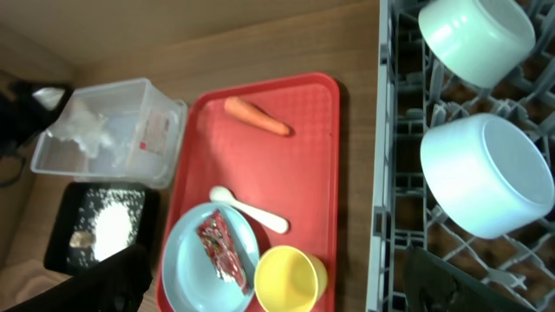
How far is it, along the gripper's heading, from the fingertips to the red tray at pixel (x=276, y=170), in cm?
Roughly 32.7 centimeters.
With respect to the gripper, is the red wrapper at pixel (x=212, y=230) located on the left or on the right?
Left.
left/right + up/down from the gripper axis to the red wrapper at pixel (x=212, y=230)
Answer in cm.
Left: 10.1 centimeters, down: 22.7 centimeters.
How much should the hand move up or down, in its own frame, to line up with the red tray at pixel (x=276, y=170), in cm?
Down: 13.7 centimeters.
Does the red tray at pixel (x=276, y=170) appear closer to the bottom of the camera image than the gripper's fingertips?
Nope.
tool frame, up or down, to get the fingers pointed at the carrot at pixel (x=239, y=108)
Down.
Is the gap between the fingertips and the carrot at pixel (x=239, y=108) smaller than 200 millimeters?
Nope.
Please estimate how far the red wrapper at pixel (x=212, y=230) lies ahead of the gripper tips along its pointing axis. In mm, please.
Roughly 288 millimeters.
